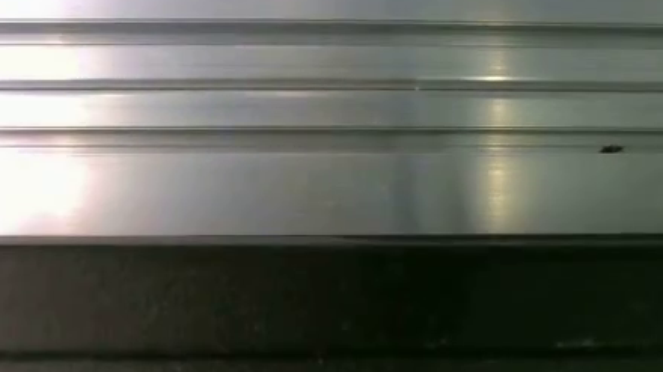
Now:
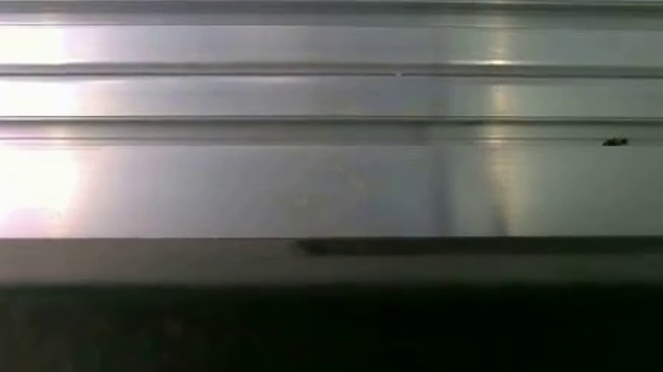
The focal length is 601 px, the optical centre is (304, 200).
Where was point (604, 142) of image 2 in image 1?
[601, 149]
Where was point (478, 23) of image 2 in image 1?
[489, 43]
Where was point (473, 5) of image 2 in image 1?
[485, 27]
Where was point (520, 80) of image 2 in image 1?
[522, 94]
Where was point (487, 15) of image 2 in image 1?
[497, 36]
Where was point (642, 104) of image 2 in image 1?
[636, 115]
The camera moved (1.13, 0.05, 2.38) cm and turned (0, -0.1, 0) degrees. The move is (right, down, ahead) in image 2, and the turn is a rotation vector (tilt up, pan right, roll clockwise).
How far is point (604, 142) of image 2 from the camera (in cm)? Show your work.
Same point in image 1: (601, 149)
Lens distortion: small
Corrected for the turn = (601, 149) rotated by (0, 0.1, 0) degrees = (602, 149)
Shift in y = 149 - 142 = 7 px, too small to triangulate
Depth by eye ≈ 21.0 cm
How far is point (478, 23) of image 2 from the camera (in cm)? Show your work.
Same point in image 1: (489, 43)
Lens distortion: small
Corrected for the turn = (489, 43) rotated by (0, 0.1, 0) degrees = (490, 43)
Shift in y = 43 - 23 = 20 px
Pixels from centre = 43 - 200 = -157 px
Depth = (focal length · move down - pixels from centre · move ahead) / shift = (601 · 0.05 - (-157) · 2.38) / 20 = (30.05 - (-373.66)) / 20 = 403.71 / 20 = 20.2 cm
